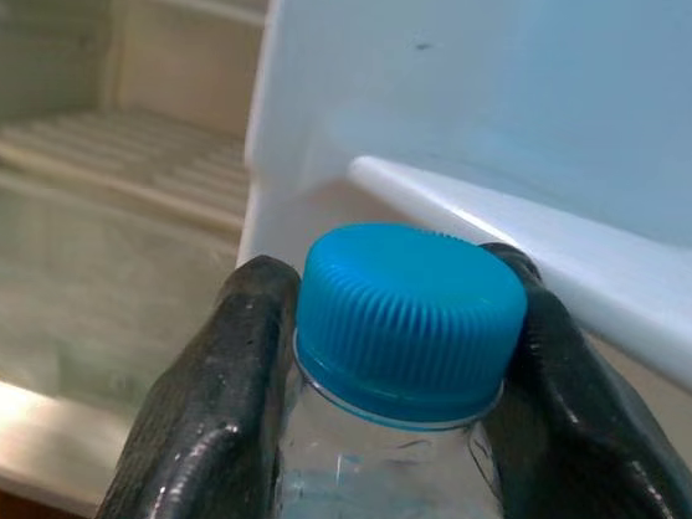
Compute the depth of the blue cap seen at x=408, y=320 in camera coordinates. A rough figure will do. 0.06 m
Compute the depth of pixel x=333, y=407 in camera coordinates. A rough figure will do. 0.07 m
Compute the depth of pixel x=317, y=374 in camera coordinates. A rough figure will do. 0.07 m
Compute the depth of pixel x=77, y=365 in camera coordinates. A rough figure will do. 0.48 m
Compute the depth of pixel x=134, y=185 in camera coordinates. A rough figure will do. 0.39 m
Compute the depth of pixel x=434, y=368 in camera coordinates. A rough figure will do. 0.06 m
